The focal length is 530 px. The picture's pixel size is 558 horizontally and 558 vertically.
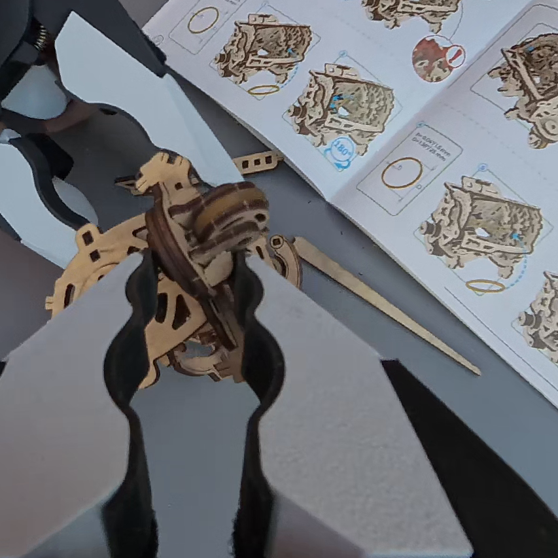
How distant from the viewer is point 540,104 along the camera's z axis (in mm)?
265

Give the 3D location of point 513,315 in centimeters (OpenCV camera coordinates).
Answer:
(10.0, 1.7, 25.2)

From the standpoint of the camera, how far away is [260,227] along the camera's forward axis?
13.6 cm

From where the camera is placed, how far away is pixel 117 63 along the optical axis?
0.195 metres

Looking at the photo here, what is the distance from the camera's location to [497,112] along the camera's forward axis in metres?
0.266

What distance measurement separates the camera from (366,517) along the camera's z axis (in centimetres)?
6.9

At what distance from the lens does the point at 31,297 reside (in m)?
0.280

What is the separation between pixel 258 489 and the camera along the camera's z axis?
7.2 cm

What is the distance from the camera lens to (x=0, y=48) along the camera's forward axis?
186 mm

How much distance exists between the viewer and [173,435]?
0.843ft
